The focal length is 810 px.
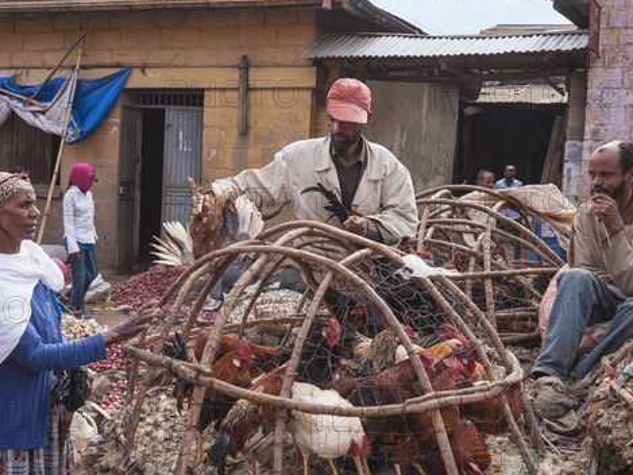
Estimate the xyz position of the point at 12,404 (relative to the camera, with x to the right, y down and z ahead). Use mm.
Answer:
(-1194, 655, 3141)

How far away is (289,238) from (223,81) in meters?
7.84

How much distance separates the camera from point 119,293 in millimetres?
10378

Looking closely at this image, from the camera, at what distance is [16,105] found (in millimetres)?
12183

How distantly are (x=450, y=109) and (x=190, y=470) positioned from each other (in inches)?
437

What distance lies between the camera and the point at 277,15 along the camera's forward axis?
10.8m

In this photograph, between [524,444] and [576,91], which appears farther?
[576,91]

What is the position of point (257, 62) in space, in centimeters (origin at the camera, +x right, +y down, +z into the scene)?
(-81, -239, 1100)

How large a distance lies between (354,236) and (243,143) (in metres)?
7.64

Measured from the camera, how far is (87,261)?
947cm

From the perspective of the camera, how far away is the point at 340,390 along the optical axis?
3.64m

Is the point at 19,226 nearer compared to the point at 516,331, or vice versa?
the point at 19,226

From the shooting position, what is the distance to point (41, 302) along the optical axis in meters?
3.26

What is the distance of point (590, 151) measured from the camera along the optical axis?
31.9 feet

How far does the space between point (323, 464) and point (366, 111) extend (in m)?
1.99

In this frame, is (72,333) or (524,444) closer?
(524,444)

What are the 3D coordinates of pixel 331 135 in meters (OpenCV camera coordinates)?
(0.09, -0.59, 4.69)

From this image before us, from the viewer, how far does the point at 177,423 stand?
13.8 feet

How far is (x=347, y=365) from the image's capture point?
4.02 metres

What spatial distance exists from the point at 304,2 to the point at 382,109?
7.45 ft

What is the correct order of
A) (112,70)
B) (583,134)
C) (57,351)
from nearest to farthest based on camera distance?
1. (57,351)
2. (583,134)
3. (112,70)

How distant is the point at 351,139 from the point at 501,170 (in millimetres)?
11445

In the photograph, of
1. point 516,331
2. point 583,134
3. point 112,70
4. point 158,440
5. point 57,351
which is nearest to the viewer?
point 57,351
